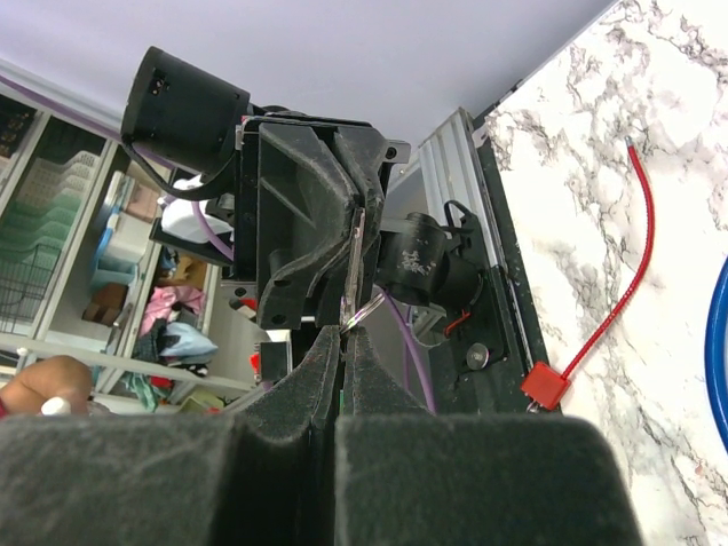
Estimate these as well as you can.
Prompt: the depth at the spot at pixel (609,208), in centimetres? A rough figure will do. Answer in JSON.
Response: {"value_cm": 43}

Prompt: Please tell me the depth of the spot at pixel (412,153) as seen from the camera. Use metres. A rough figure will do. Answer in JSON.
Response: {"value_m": 0.75}

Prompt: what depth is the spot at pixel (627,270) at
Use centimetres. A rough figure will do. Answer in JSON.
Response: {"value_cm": 40}

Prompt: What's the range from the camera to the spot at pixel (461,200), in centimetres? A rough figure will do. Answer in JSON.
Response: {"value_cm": 61}

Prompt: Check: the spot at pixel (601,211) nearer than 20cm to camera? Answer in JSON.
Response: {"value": false}

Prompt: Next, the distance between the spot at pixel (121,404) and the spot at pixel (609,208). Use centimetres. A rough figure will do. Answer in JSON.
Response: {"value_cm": 218}

